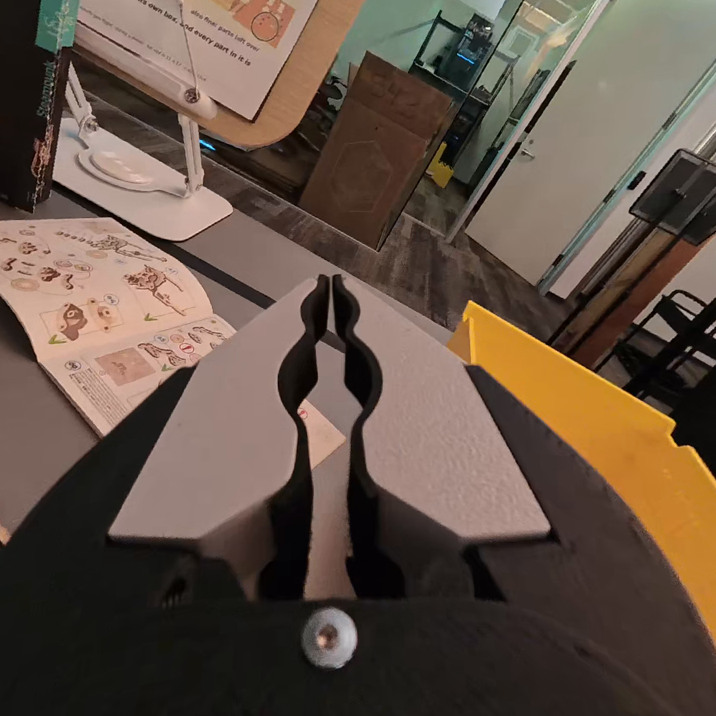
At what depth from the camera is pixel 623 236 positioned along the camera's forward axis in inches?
155.72

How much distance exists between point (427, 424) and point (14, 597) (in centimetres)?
6.3

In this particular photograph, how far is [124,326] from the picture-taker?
0.313m

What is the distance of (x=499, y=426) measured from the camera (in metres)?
0.084

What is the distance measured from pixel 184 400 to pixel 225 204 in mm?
524

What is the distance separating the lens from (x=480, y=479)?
0.075 metres

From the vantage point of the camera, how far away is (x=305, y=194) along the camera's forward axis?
9.031 ft

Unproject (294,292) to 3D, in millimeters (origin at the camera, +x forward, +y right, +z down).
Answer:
(120, -18, -18)

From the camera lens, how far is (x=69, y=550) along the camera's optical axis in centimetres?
6.3

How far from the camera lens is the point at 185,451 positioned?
77 millimetres

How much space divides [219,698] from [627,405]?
453 mm

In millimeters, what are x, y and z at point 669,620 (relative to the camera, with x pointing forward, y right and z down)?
(60, 37, 31)

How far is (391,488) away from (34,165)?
1.320 ft

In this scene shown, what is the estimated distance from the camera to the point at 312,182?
271.6cm

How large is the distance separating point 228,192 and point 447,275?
1.596 m

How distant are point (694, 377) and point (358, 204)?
3581 millimetres

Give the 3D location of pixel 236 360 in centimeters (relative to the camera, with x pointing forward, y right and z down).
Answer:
(9.6, -2.6, 0.0)

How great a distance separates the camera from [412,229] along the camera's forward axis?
3711mm
